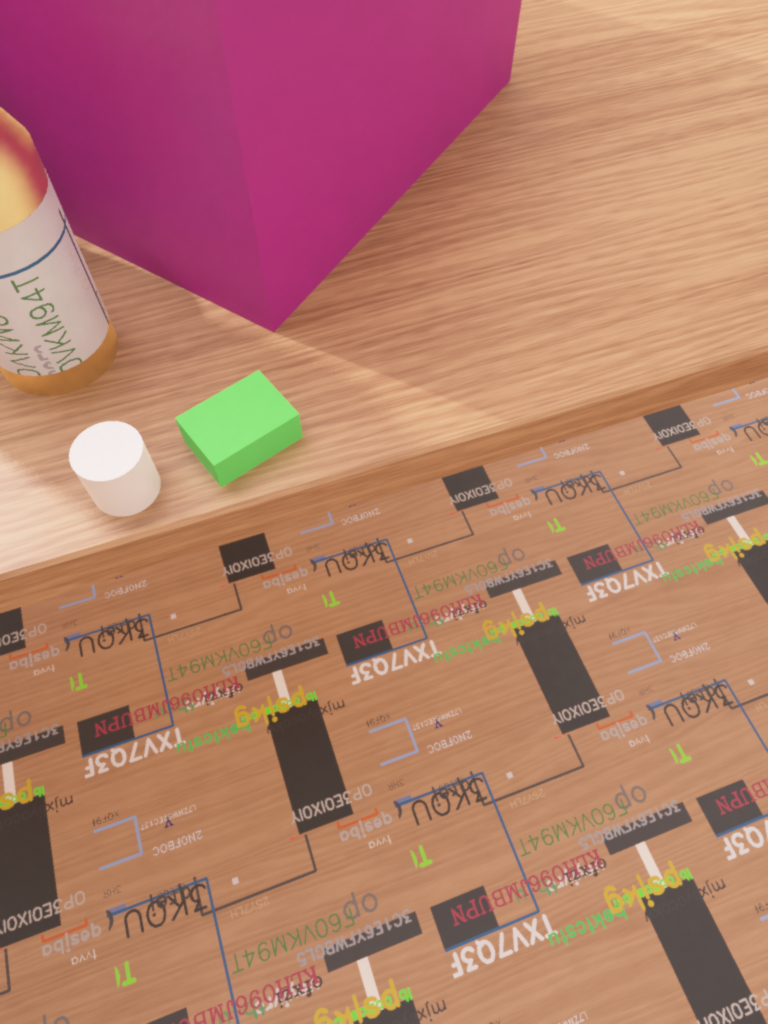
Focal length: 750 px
**For the cap @ <115, 468> and the spot at pixel <736, 839>, which is farther from the camera?
A. the spot at pixel <736, 839>
B. the cap @ <115, 468>**
A. the spot at pixel <736, 839>

**How far into the scene is the spot at pixel <4, 258>, counting from the camera?
A. 15.3 centimeters
B. 29.2 centimeters**
B. 29.2 centimeters

**Tell me the distance from the viewpoint to the block @ <240, 427>.
A. 32.9 centimeters
B. 16.3 centimeters**
A. 32.9 centimeters

**What is the depth value of the spot at pixel <37, 87>?
A. 20.5 centimeters
B. 33.4 centimeters
C. 12.6 centimeters
D. 54.4 centimeters**
B. 33.4 centimeters

**What is the depth value of the spot at pixel <283, 746>?
A. 180.3 centimeters
B. 538.2 centimeters
C. 104.4 centimeters
D. 311.5 centimeters**
C. 104.4 centimeters

**Camera-to-spot at pixel <1, 858> range?
A. 296.8 centimeters
B. 97.2 centimeters
C. 169.9 centimeters
D. 55.6 centimeters**
B. 97.2 centimeters

